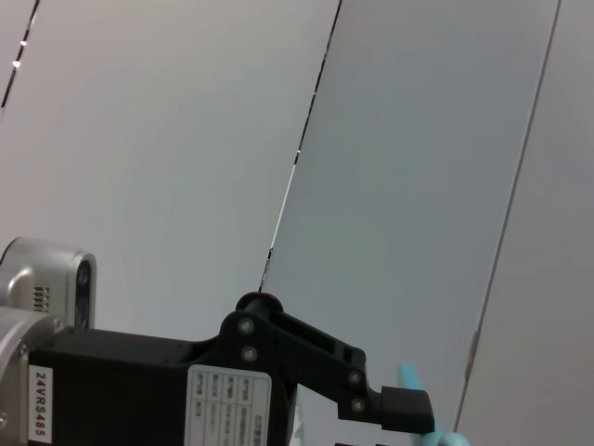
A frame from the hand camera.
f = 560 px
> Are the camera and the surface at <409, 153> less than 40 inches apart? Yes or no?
yes
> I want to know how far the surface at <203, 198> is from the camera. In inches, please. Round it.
32 inches
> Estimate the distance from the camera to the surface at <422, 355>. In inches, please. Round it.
24 inches
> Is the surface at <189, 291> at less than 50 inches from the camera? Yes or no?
yes
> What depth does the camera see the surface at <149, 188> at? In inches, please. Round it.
30 inches
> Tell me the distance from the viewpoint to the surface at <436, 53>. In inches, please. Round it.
28 inches
